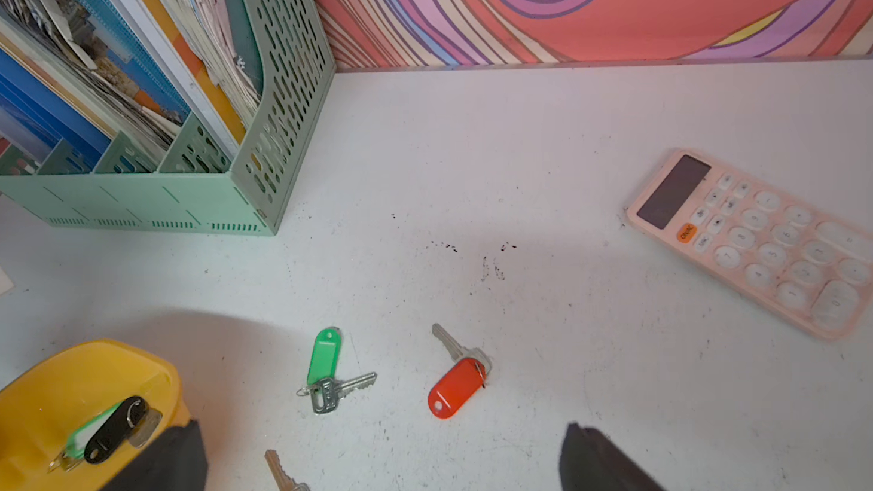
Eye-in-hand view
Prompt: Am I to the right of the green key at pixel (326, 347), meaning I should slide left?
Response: Yes.

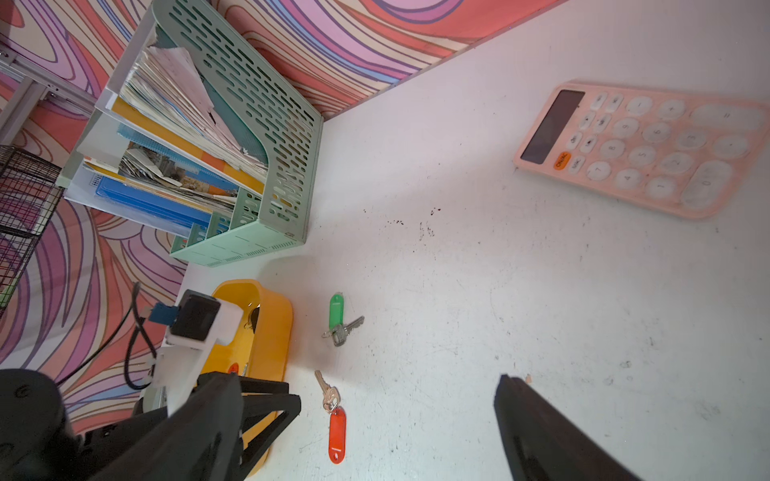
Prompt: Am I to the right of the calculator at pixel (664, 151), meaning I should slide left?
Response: No.

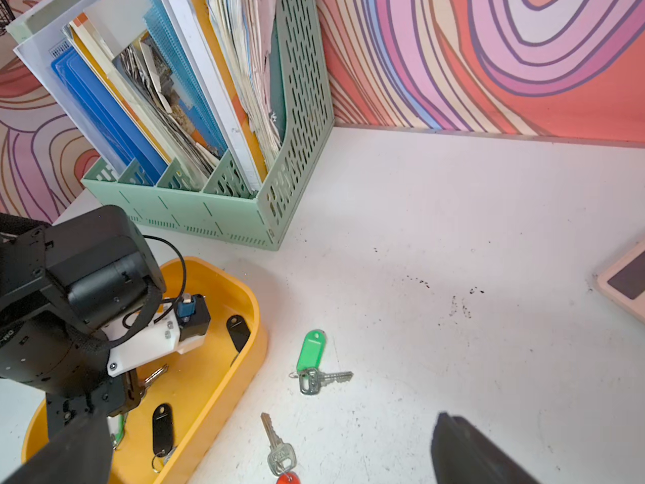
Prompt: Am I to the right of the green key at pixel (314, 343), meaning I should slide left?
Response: No.

